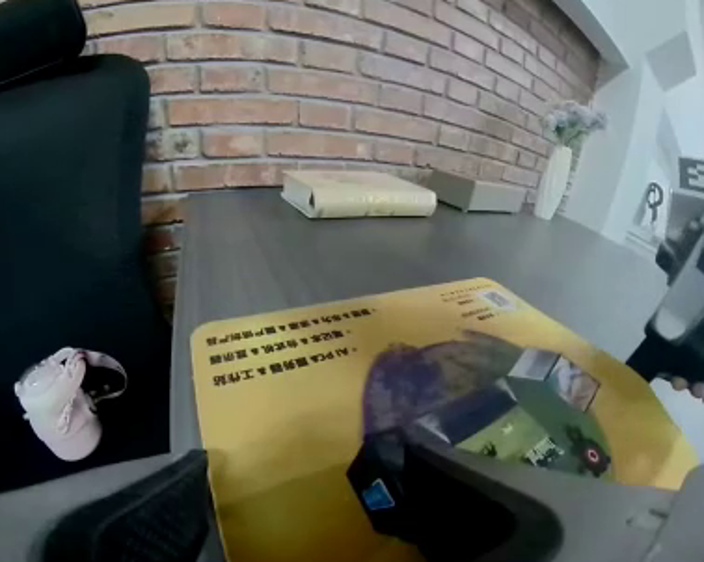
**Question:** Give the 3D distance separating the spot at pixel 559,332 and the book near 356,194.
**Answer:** 11.9 in

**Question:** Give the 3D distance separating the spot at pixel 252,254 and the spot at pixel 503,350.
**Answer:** 9.3 in

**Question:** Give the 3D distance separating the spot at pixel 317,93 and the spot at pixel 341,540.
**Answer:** 25.0 in

